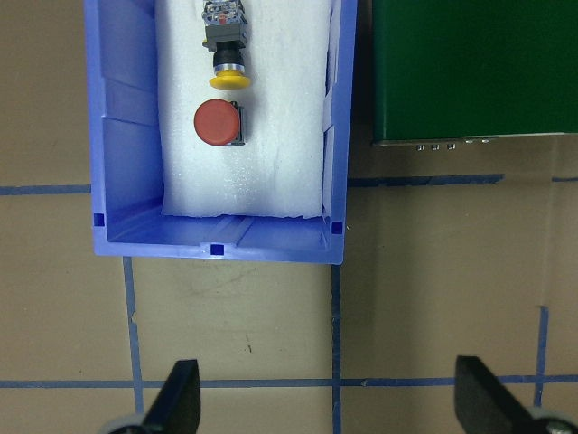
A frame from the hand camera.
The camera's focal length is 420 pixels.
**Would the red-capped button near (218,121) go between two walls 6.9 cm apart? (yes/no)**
Yes

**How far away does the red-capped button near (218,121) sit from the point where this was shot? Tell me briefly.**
35 cm.

